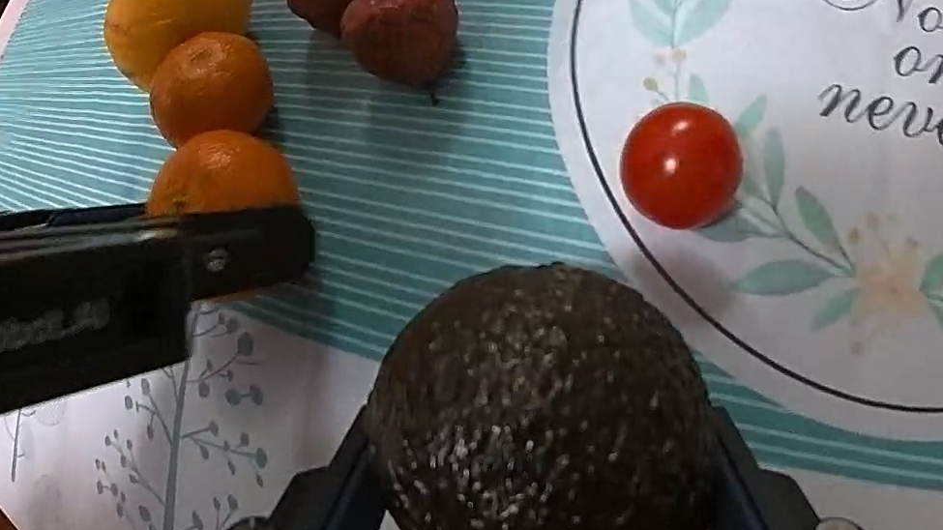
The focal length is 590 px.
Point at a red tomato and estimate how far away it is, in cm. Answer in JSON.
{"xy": [683, 161], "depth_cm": 11.8}
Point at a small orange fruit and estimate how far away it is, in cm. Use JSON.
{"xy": [210, 83], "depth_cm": 14.3}
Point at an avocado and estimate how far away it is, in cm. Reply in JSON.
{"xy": [538, 410], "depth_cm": 7.9}
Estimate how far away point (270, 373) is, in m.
0.15
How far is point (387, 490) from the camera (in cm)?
8.8
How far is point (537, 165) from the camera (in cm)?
14.8
